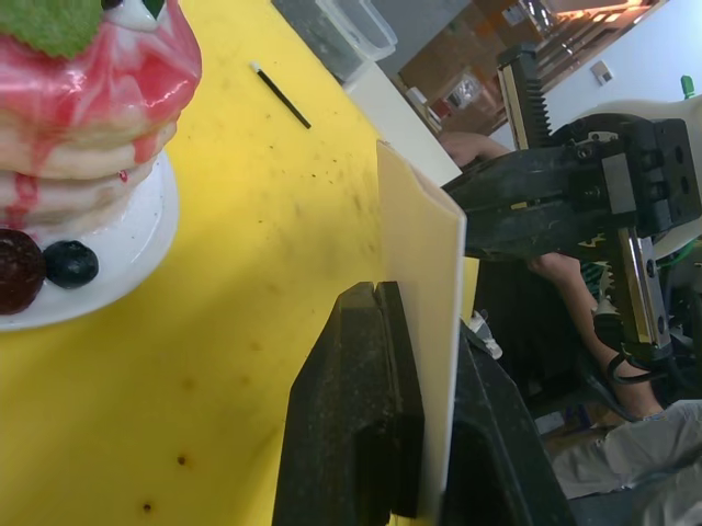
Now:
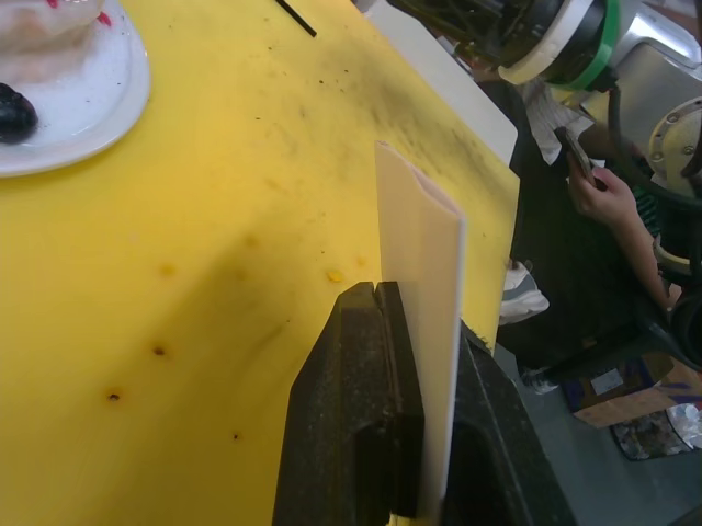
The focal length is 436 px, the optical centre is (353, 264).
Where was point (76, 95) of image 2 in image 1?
[123, 232]
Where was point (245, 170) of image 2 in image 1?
[249, 276]
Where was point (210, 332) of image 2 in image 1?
[222, 439]
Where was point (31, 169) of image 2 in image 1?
[92, 310]
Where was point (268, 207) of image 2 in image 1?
[267, 311]
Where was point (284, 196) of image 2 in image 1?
[281, 298]
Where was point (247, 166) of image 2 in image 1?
[251, 272]
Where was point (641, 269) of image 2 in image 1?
[583, 325]
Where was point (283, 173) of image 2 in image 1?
[280, 275]
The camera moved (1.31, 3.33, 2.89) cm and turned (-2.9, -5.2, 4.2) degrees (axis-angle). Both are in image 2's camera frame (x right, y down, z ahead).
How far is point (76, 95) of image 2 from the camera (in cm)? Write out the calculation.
Same point in image 1: (123, 232)
Lens distortion: small
With the camera's turn undone = (123, 232) rotated by (2.9, 5.2, -4.2) degrees = (168, 226)
Shift in y = 226 - 95 = 131 px
Pixels from centre = 226 - 264 = -38 px
Depth = (focal length × move down - pixels from centre × move ahead) / shift = (436 × 3.33 - (-38) × 2.89) / 131 = (1451.88 - (-109.82)) / 131 = 1561.7 / 131 = 11.9 cm
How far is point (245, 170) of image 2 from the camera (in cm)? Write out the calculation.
Same point in image 1: (249, 276)
Lens distortion: small
With the camera's turn undone = (249, 276) rotated by (2.9, 5.2, -4.2) degrees = (290, 260)
Shift in y = 260 - 170 = 90 px
Pixels from centre = 260 - 264 = -4 px
Depth = (focal length × move down - pixels from centre × move ahead) / shift = (436 × 3.33 - (-4) × 2.89) / 90 = (1451.88 - (-11.56)) / 90 = 1463.44 / 90 = 16.3 cm
